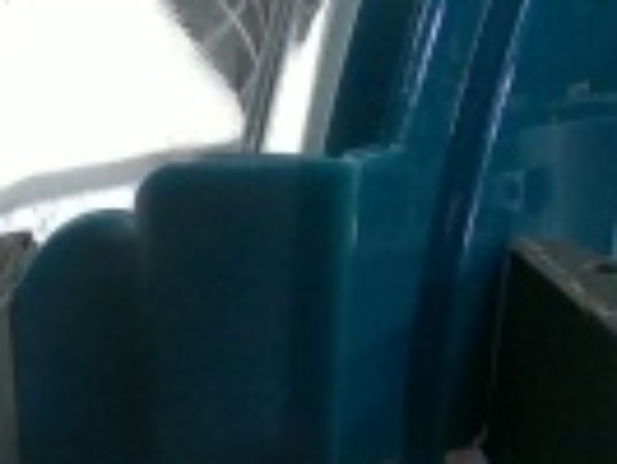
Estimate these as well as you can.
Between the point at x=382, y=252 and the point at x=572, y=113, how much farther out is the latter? 5.5 centimetres more distance.
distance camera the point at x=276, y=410 Close to 9.3 centimetres.
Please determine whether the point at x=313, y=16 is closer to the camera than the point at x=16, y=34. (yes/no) yes
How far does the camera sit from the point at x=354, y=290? About 9.1 centimetres from the camera.
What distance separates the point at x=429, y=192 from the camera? I'd say 10.3 centimetres.
